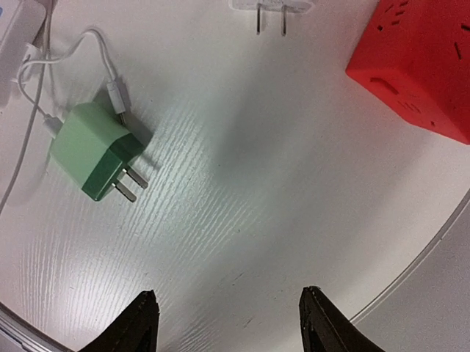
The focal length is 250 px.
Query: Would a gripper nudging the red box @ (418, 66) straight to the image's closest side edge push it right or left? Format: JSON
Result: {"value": "right"}
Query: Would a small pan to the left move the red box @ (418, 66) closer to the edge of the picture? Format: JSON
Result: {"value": "yes"}
